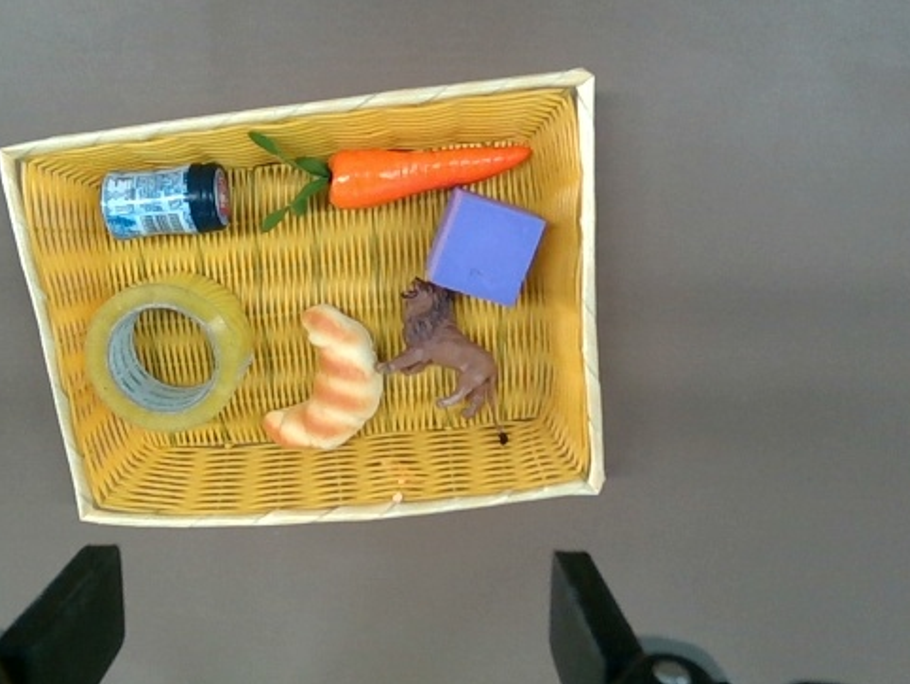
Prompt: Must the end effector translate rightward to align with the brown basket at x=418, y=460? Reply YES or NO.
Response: YES

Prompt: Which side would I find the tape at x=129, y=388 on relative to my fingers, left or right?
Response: Left

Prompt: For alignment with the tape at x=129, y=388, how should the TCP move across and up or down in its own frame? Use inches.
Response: 7.1 inches left; 1.9 inches down

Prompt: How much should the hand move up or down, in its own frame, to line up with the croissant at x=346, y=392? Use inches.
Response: 2.0 inches down

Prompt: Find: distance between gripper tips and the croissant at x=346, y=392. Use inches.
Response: 15.0 inches

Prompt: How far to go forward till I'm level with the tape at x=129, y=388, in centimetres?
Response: 37.5 centimetres

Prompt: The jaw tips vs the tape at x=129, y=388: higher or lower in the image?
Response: Lower

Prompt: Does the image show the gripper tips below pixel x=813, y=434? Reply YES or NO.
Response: YES

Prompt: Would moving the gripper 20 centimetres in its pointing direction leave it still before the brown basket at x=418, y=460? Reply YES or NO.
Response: YES

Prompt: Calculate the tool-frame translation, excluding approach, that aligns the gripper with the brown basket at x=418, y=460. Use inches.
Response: 1.4 inches right; 4.2 inches down

